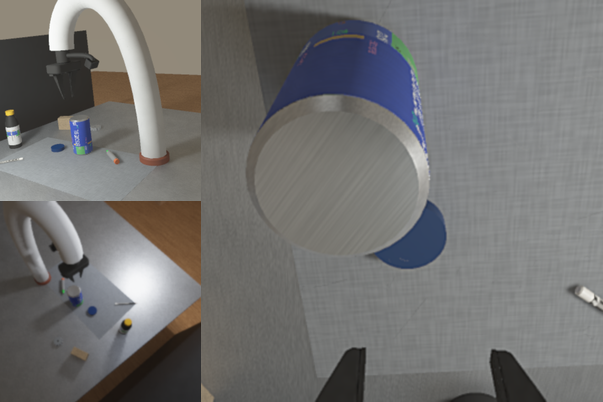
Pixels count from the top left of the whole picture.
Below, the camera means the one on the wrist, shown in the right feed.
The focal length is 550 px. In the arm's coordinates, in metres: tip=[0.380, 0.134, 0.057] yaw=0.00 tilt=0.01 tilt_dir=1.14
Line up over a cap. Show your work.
Cap: at (418, 241)
Going straight down, the gripper lands at: (417, 203)
Error right in the picture ≈ 0.009 m
Error up in the picture ≈ -0.091 m
Picture right, in the arm's axes = (cos(yaw), sin(yaw)) = (cos(0.00), sin(0.00)) = (1.000, 0.000)
Picture up, in the arm's axes = (-sin(yaw), cos(yaw)) = (0.000, 1.000)
Move = error right × picture right + error up × picture up = 0.009 × (1.000, 0.000) + (-0.091) × (0.000, 1.000) = (0.009, -0.091) m
Goal = tip + move = (0.380, 0.134) + (0.009, -0.091) = (0.389, 0.043) m
Length of the move = √(0.009² + (-0.091)²) = 0.091 m
Lined up already (within 0.02 m)? 0.091 ≥ 0.02, so no
